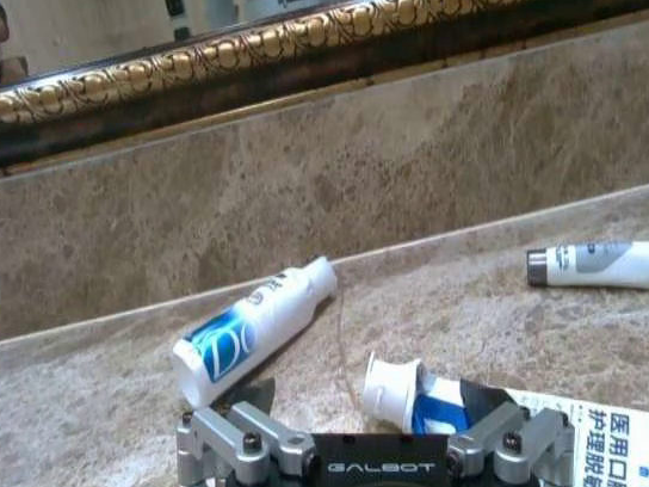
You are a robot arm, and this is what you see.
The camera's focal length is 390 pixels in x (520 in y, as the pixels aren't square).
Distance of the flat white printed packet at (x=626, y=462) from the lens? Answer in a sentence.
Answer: Looking through the camera, the flat white printed packet at (x=626, y=462) is about 153 mm away.
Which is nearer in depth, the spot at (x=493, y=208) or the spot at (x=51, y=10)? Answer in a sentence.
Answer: Comparing how far the spot at (x=493, y=208) and the spot at (x=51, y=10) are from the camera, the nearer is the spot at (x=493, y=208).
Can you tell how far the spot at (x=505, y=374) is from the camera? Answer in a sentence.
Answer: The distance from the camera to the spot at (x=505, y=374) is 228 mm.
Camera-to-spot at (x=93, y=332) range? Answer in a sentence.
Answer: The camera is separated from the spot at (x=93, y=332) by 396 mm.
